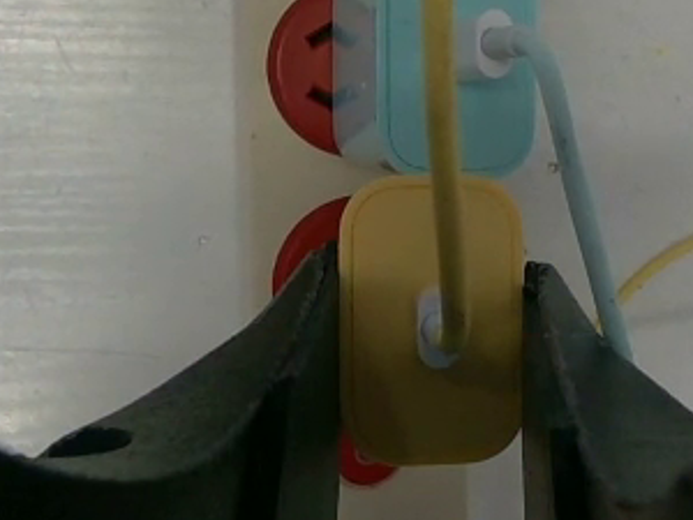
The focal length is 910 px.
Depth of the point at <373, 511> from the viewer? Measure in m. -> About 0.200m
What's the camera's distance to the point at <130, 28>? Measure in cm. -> About 20.5cm
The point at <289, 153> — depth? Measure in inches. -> About 7.3in
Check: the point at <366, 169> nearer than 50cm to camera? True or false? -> True
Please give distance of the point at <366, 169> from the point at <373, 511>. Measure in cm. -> About 7.3cm
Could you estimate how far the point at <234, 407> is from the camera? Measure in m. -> About 0.090m
